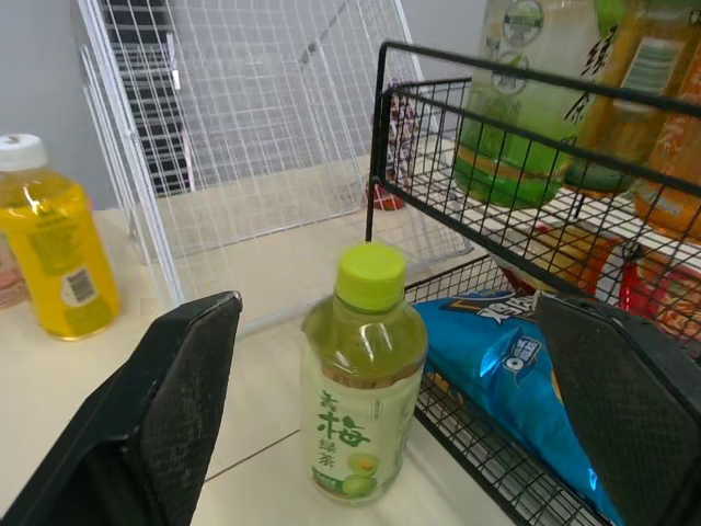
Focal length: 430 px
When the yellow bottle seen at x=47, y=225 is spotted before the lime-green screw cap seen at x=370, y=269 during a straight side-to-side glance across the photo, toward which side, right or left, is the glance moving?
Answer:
right
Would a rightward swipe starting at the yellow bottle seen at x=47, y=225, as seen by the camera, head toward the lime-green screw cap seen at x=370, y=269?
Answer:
yes
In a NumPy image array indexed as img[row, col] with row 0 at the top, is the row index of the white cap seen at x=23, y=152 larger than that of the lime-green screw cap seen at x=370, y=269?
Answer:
no
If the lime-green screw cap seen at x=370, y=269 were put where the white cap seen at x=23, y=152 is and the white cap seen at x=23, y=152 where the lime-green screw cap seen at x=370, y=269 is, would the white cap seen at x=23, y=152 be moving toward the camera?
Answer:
yes
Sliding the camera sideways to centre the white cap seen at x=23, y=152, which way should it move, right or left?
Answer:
left
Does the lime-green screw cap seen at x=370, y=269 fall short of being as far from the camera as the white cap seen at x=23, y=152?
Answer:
yes
